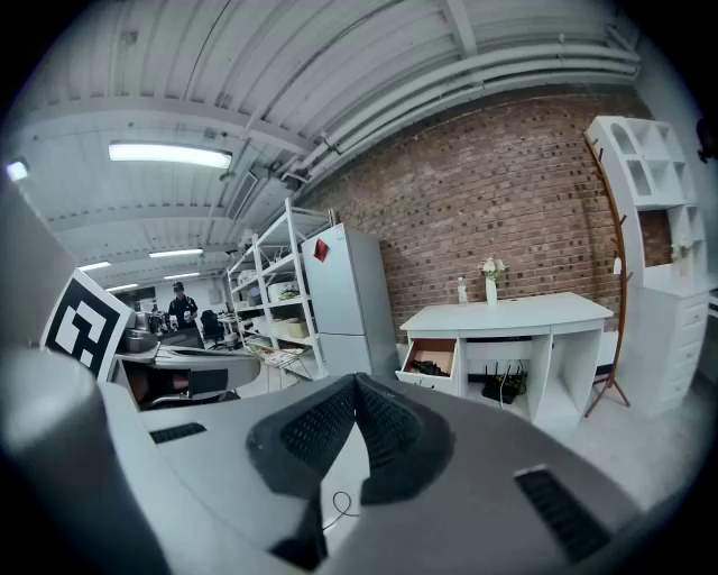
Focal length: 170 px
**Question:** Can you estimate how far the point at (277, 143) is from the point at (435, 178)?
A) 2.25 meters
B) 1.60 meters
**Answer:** B

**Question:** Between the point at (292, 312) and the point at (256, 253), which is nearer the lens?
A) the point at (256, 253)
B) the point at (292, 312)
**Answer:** A

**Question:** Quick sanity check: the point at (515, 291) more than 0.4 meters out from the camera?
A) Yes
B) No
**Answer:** A

